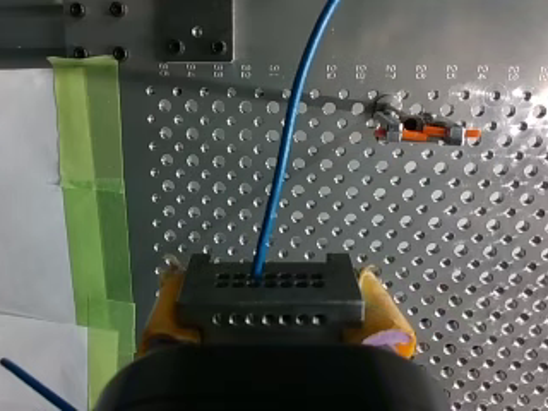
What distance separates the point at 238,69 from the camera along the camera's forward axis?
36.7cm

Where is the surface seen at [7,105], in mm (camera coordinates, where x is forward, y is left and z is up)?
(390, 202, 76)

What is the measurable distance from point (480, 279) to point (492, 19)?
181 millimetres

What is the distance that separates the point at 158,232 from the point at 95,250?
5.6 centimetres

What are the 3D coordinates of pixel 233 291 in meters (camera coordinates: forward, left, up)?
(0.115, 0.009, -0.019)

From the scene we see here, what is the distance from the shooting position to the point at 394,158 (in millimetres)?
371

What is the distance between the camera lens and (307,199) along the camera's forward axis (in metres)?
0.384

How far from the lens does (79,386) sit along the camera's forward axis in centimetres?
44.4

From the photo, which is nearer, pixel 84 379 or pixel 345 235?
pixel 345 235

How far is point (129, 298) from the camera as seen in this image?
418mm

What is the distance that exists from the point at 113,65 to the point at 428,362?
32.7 centimetres

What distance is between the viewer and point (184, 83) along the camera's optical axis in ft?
1.222

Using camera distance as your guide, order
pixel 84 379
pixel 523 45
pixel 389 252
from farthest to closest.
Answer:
1. pixel 84 379
2. pixel 389 252
3. pixel 523 45

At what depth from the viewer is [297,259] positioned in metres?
0.397

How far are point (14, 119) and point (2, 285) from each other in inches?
5.55

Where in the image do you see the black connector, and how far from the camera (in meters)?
(269, 291), 0.115 meters

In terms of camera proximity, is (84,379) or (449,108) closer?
(449,108)

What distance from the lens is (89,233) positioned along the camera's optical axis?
408 mm
